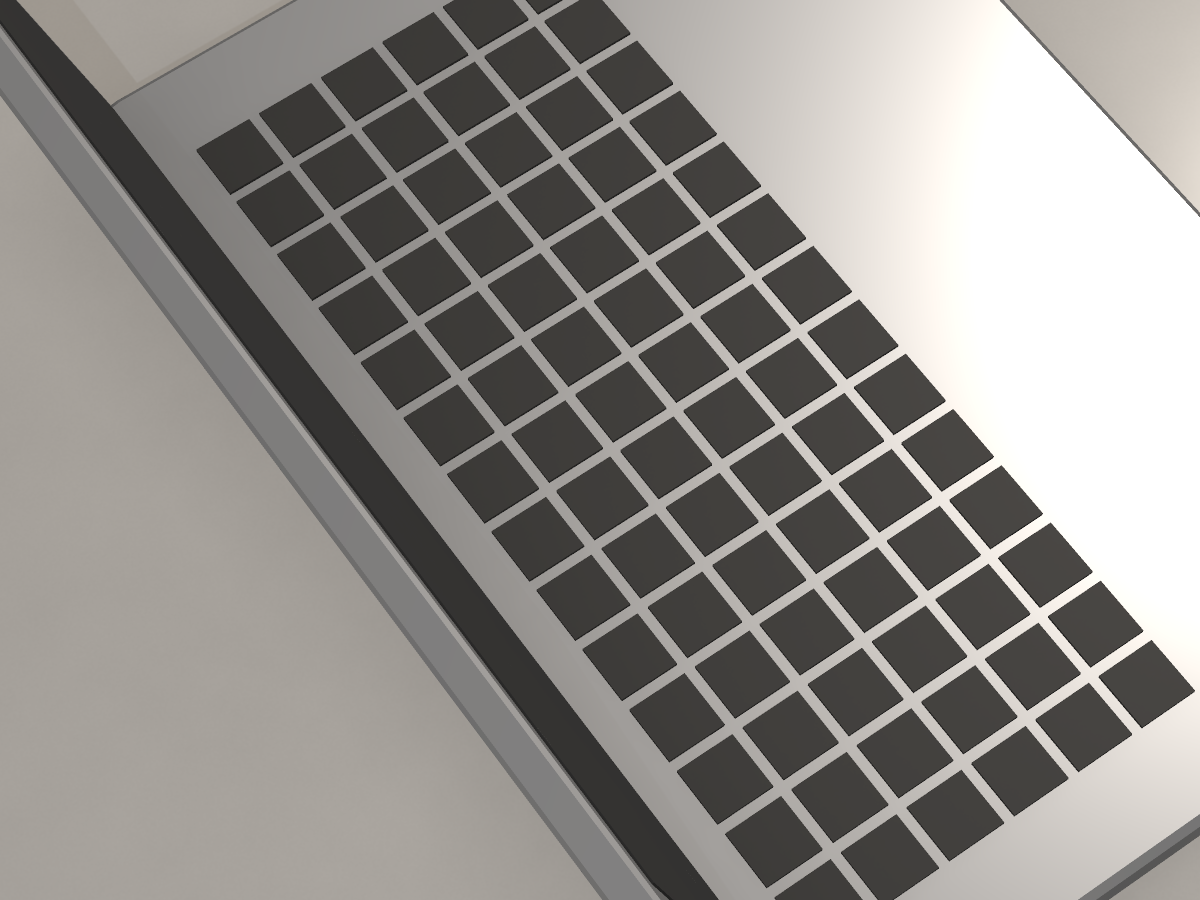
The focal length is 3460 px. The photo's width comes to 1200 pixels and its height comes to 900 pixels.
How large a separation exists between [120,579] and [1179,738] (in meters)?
0.256

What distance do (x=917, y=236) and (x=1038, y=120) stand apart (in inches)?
1.87

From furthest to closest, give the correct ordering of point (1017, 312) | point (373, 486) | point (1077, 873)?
point (1017, 312)
point (1077, 873)
point (373, 486)

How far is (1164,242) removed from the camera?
86.9 centimetres

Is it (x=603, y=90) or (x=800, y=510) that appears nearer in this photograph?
(x=800, y=510)

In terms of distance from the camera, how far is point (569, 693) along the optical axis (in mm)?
813

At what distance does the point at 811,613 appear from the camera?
2.694 feet

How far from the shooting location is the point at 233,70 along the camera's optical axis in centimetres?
89.4

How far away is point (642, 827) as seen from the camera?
2.305 feet

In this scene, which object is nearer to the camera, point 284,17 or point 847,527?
point 847,527

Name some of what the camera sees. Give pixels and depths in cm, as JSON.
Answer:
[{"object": "laptop", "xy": [713, 410], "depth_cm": 84.7}]

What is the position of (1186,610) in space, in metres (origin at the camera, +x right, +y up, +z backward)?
(0.139, -0.038, -0.822)

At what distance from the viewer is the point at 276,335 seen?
2.610ft

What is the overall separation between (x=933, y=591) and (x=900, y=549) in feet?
0.043

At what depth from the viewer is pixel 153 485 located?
2.796 feet

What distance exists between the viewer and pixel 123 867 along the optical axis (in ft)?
2.645

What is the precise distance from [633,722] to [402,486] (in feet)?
0.262

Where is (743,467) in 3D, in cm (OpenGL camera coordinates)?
(3.5, -0.4, -83.9)
